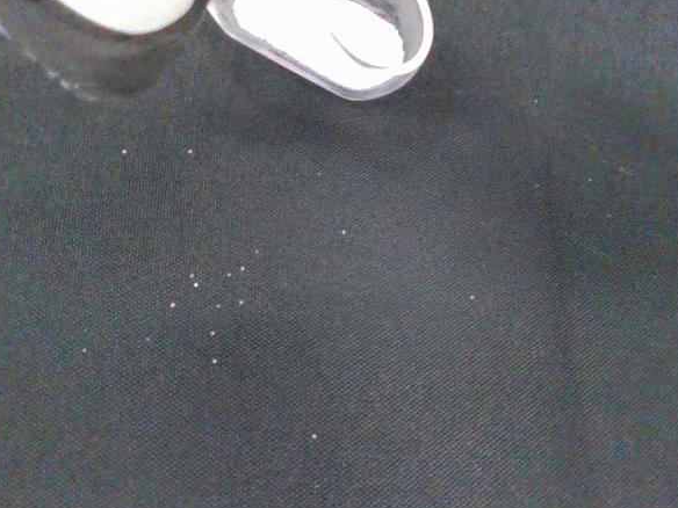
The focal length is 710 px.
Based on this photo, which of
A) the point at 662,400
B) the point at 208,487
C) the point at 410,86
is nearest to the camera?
the point at 208,487

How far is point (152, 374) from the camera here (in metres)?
0.146

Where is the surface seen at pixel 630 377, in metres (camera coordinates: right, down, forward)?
(0.068, 0.029, 0.167)

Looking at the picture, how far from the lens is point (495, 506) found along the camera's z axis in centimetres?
14.9

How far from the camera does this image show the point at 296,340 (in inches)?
6.09

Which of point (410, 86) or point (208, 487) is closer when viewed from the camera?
point (208, 487)

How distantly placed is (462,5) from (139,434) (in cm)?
14.5

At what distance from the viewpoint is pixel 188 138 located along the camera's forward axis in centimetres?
17.0

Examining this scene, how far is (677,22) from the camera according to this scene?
0.717 ft

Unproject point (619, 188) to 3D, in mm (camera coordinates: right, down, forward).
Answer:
(74, -17, 189)

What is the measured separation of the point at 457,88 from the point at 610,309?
2.75 inches

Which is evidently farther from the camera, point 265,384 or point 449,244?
point 449,244

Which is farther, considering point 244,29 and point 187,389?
point 244,29

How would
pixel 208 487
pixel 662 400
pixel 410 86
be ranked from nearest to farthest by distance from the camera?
1. pixel 208 487
2. pixel 662 400
3. pixel 410 86

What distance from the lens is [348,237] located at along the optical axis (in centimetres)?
16.7

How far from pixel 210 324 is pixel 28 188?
0.164 feet

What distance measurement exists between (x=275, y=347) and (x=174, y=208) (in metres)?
0.040

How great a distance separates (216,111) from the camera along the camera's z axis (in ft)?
0.572

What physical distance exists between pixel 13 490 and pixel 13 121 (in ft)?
0.266

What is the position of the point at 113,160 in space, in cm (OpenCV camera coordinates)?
(-5.2, -2.1, 16.4)

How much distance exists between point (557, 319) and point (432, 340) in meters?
0.032

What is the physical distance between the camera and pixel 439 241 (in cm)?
17.2

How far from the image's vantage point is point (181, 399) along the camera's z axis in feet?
0.477
